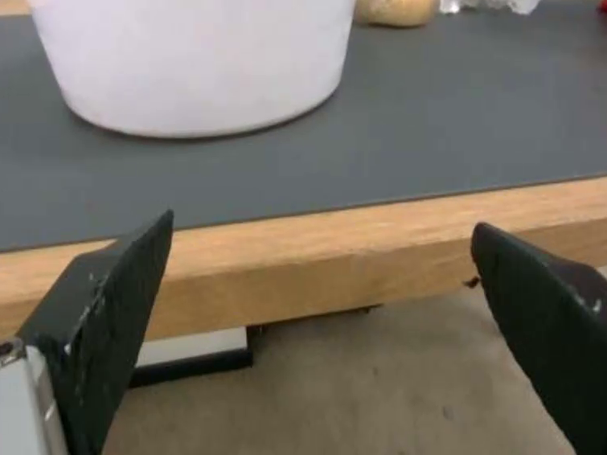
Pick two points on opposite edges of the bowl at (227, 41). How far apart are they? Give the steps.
Actual size ≈ 17.1 cm
Edges: (41, 41), (347, 41)
Apparent size = 347 - 41 = 306 px
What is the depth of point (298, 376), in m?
1.091
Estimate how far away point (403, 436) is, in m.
0.960
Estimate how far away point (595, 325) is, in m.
0.078
